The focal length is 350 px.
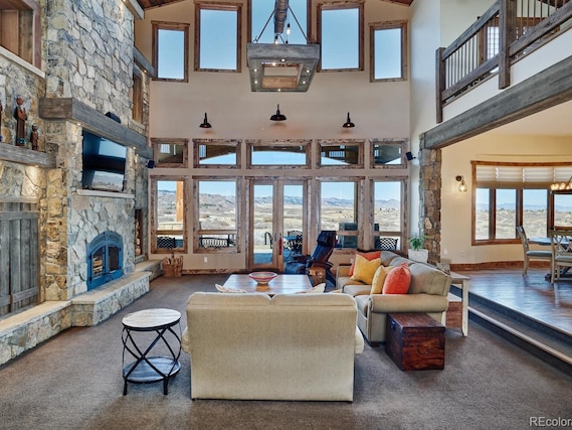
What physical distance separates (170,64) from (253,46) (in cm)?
455

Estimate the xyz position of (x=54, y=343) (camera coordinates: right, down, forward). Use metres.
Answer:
(-2.58, 1.43, 3.79)

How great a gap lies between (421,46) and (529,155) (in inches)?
134

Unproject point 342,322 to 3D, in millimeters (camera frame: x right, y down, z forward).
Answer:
(413, 795, 2599)

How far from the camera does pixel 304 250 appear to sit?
27.0ft

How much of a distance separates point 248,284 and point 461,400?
2.86m

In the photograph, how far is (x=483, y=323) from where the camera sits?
4.62 meters

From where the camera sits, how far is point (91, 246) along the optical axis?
484 cm

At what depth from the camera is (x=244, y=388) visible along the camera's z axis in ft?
8.86

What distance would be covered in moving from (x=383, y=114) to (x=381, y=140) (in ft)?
1.97

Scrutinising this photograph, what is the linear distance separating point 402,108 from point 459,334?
5480 mm

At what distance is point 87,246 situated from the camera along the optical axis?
4.73 metres

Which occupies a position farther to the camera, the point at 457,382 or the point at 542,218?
the point at 542,218

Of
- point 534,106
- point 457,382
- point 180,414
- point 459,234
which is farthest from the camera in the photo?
point 459,234

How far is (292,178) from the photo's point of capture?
8.17 metres

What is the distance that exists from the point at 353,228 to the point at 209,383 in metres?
6.10

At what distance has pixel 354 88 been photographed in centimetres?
816

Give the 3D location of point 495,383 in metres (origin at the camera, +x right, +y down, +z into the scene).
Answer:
(1.81, 1.45, 3.10)

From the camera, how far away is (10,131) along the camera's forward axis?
368 centimetres

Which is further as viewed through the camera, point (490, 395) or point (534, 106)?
point (534, 106)

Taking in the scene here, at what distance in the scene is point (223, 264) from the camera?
8066mm

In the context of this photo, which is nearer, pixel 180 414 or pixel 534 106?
pixel 180 414

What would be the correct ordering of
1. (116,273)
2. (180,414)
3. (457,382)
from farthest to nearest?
(116,273)
(457,382)
(180,414)
